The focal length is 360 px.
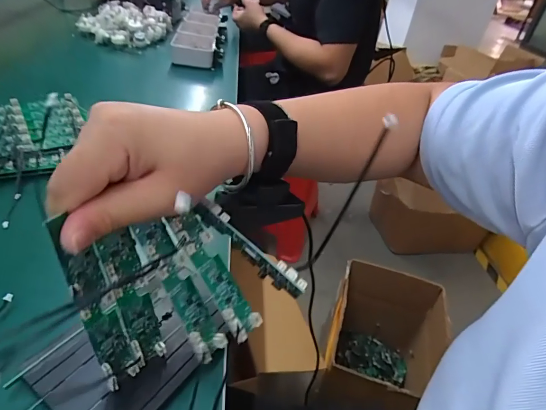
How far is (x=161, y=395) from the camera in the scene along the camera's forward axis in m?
0.257

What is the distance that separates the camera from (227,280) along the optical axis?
25.8cm

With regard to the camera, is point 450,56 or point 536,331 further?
point 450,56

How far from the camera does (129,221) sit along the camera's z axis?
0.680 feet

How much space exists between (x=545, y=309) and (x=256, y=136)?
0.196 m

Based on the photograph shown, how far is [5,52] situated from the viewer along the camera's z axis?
4.097 ft

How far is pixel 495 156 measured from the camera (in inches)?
10.66

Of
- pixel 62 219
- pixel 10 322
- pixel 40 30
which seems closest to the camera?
pixel 62 219

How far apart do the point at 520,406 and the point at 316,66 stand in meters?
0.822

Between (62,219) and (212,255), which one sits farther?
(212,255)

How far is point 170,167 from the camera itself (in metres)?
0.208

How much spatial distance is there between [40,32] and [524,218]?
1460 mm

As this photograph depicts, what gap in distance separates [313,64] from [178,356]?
0.773 metres

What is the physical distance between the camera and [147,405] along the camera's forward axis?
25.0cm

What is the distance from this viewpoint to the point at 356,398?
0.701 m

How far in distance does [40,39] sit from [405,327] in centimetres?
149.2

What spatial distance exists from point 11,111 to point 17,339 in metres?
0.343

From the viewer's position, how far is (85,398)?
24.8 centimetres

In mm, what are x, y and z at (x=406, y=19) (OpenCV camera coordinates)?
(868, -1204, 2389)

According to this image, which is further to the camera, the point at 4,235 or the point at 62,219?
the point at 4,235

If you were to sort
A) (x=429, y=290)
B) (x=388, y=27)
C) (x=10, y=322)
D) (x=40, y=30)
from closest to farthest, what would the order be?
(x=10, y=322) < (x=429, y=290) < (x=40, y=30) < (x=388, y=27)

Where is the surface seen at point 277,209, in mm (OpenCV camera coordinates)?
(3, 4, 288)

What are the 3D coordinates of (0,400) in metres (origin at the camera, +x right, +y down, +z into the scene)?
(-0.186, 0.133, 0.241)
